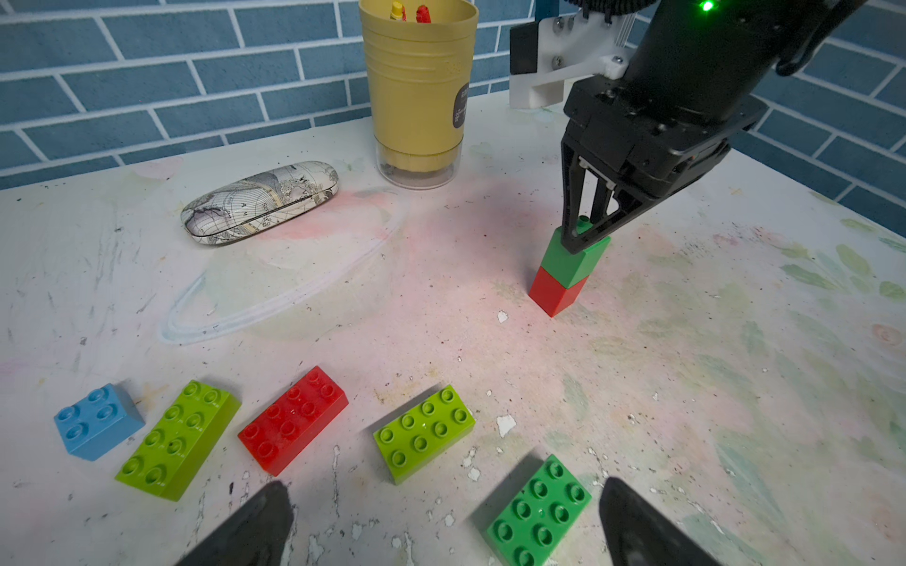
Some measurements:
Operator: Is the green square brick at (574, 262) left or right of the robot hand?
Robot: Right
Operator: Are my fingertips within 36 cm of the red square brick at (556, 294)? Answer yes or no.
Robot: Yes
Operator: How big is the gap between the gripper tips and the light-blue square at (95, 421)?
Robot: 25.6 cm
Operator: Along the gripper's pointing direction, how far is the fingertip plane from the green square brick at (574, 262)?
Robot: 17.4 cm
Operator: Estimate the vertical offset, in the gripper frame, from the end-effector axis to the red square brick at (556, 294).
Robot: 3.2 cm down
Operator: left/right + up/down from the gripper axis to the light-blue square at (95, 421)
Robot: 22.9 cm to the left / 7.0 cm down
